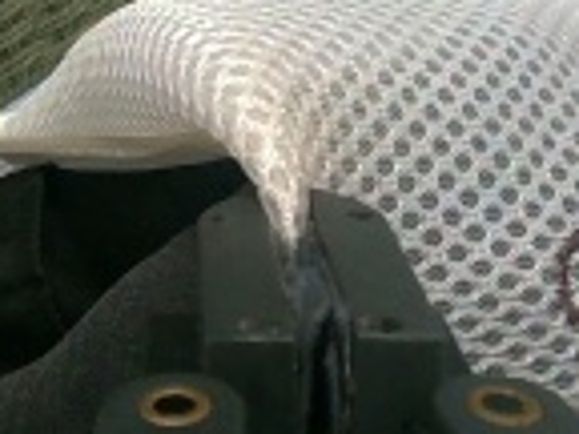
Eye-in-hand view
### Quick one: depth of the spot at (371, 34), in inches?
Roughly 6.4 inches.

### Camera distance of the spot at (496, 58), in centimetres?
Its depth is about 16.9 centimetres.

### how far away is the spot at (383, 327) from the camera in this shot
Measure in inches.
I'd estimate 3.2 inches.

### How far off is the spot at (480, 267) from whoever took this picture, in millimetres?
Approximately 141 millimetres.

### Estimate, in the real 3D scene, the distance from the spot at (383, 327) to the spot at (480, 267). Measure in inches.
I'd say 2.5 inches.

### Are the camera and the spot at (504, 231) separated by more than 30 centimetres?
no

